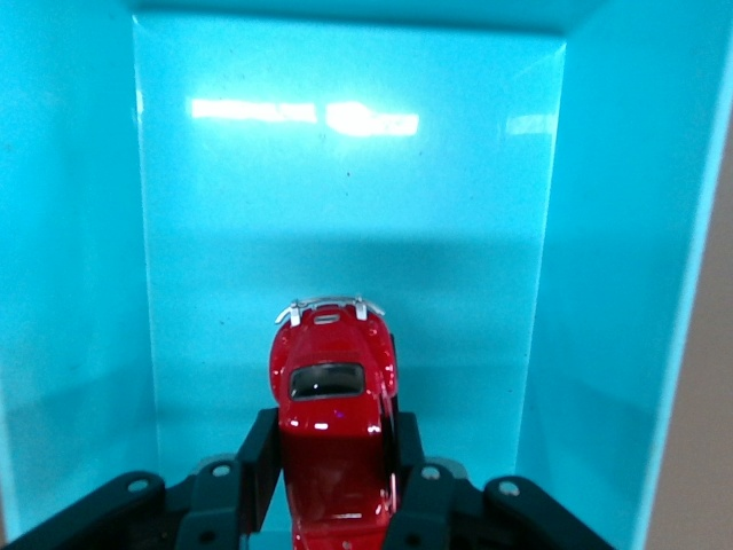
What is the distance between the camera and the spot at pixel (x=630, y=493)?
17.8 centimetres
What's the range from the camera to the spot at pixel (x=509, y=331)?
26.2 centimetres
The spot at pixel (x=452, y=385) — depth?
26.8 centimetres
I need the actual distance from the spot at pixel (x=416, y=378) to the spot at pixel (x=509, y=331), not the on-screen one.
6.2 centimetres
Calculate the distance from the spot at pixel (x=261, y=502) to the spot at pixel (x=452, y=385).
16.1 centimetres
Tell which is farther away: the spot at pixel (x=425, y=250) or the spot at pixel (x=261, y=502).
The spot at pixel (x=425, y=250)
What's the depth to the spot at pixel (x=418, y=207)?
24.7 centimetres
